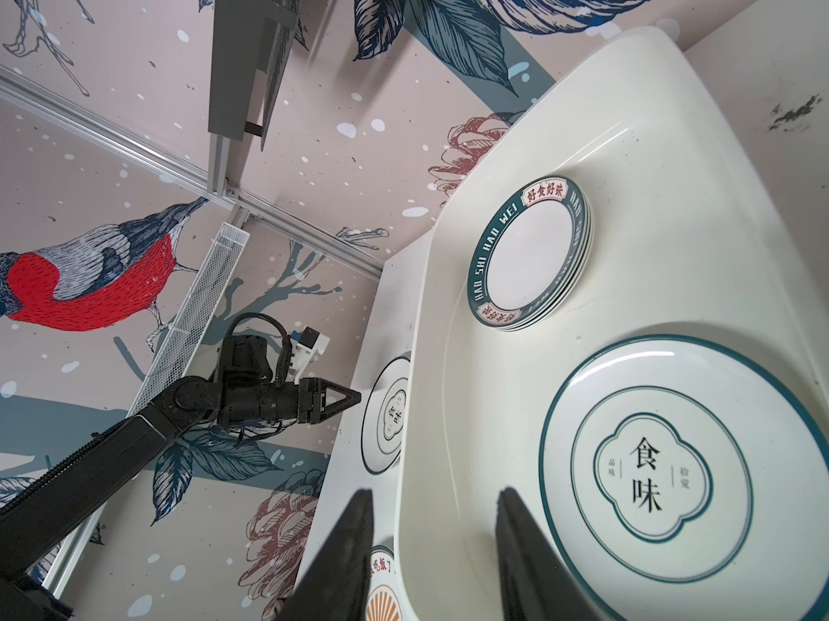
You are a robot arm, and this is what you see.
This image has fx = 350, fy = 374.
Along where the gripper points, the separation between its tips and the thin-rimmed plate seen at [692, 490] is 85 mm.
The left/right gap between the gripper fingers and the thin-rimmed plate seen at [692, 490] measures 166 mm right.
